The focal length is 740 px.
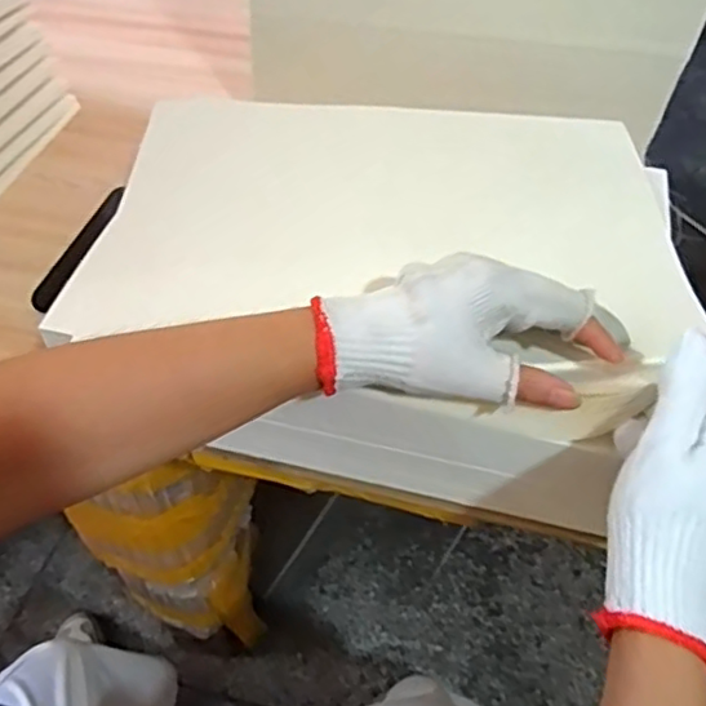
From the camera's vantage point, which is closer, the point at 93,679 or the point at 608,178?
the point at 608,178

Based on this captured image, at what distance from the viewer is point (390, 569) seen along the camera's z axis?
1270 mm

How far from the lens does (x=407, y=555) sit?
50.14 inches

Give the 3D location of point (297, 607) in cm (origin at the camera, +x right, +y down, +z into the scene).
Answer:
(-9.1, 41.7, 122.9)

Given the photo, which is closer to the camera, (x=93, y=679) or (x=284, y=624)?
(x=93, y=679)

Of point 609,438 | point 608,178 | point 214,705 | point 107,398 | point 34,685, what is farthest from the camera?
point 214,705

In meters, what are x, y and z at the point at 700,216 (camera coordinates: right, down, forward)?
(0.820, -0.323, 1.739)

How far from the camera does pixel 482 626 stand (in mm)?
1211

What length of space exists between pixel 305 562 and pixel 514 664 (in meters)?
0.370

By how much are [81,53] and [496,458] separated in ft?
2.079

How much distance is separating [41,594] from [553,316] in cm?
113.1

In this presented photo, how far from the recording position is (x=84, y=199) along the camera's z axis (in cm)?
66.3

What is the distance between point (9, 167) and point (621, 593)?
60.8 centimetres

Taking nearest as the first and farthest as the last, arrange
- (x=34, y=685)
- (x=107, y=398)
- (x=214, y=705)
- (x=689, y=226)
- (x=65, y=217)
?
(x=107, y=398) < (x=65, y=217) < (x=34, y=685) < (x=214, y=705) < (x=689, y=226)

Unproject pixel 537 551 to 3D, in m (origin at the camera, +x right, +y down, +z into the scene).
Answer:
(0.319, 0.344, 1.291)

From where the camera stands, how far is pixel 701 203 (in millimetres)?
1765

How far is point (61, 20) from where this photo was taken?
0.830 m

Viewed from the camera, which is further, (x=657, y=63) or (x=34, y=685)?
(x=34, y=685)

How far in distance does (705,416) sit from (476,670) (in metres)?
0.942

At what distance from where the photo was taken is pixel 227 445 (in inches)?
19.18

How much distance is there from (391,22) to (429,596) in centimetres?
92.2

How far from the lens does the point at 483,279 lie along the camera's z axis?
14.85 inches

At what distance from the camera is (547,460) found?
41.9cm
